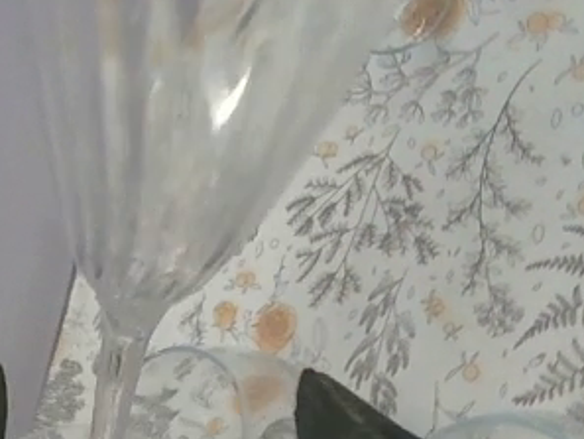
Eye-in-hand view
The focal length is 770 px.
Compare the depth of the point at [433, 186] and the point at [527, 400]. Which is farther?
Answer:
the point at [433, 186]
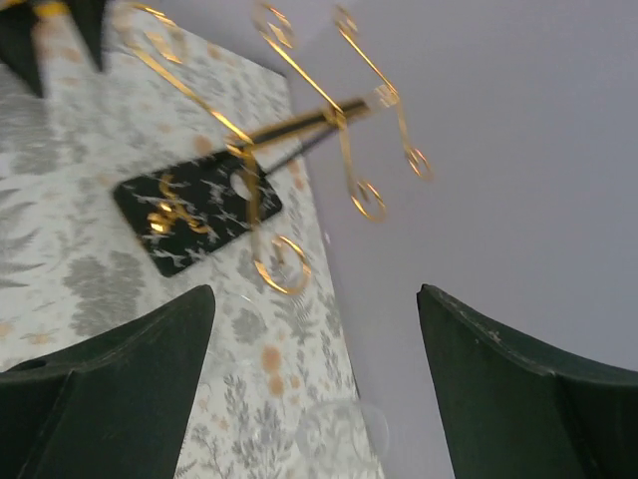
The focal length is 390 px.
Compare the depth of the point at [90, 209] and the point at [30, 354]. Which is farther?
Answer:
the point at [90, 209]
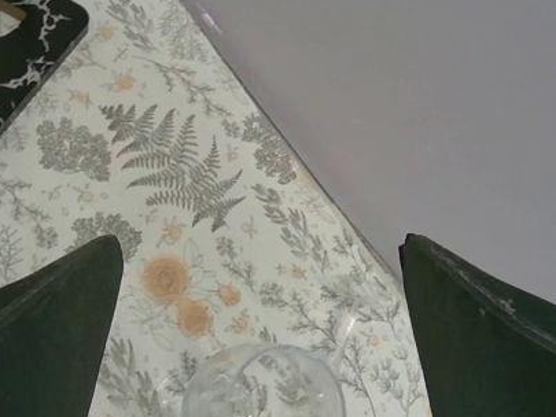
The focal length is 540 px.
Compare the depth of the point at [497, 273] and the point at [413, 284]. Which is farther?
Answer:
the point at [497, 273]
